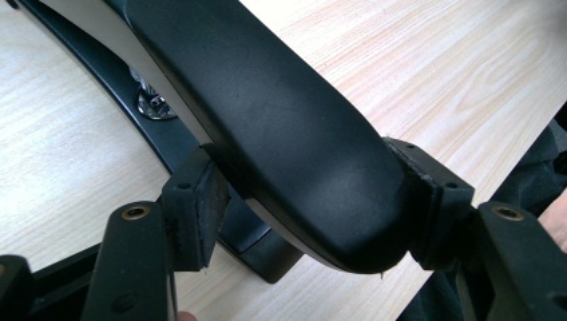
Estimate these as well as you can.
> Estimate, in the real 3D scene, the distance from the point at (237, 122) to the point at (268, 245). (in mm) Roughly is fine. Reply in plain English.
92 millimeters
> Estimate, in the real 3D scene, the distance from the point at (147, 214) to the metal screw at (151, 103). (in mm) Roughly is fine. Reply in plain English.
100 millimeters
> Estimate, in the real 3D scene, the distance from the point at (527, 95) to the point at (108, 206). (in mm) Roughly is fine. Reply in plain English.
337 millimeters
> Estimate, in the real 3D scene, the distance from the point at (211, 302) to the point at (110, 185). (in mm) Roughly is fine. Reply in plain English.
76 millimeters
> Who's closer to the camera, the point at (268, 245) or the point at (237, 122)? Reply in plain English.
It looks like the point at (237, 122) is nearer.
